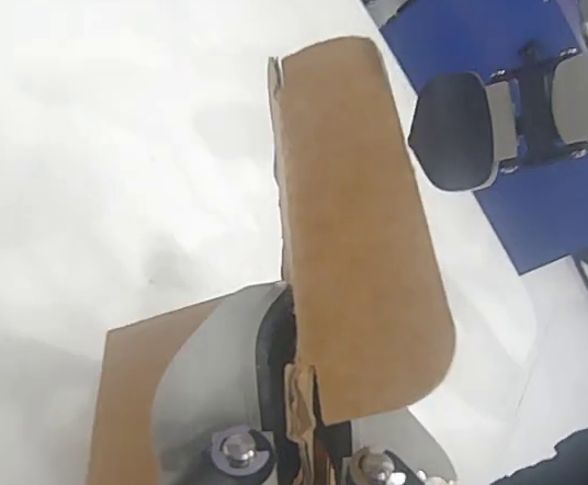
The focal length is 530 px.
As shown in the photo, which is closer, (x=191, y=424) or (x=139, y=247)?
(x=191, y=424)

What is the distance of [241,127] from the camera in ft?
1.27

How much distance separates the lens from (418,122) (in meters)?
0.28

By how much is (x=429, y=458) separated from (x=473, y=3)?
0.73 metres

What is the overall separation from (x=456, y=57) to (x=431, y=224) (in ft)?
1.03

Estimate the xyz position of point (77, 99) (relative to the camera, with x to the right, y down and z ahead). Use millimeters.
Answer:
(-116, -76, 298)

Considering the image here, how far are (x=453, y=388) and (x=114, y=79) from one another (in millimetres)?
341

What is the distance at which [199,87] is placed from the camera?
14.68 inches

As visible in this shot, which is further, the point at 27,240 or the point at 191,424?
the point at 27,240

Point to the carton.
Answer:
(127, 426)

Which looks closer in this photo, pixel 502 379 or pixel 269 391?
pixel 269 391

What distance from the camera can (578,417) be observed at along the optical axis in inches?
92.65

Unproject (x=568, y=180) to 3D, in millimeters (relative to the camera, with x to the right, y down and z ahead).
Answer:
(361, -82, 695)

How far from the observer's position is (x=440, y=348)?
0.10m

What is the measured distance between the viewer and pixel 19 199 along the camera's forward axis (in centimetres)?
24.9

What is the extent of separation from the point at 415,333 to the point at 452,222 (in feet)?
1.59

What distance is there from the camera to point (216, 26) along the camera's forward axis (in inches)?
16.43

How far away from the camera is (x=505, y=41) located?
2.279 ft
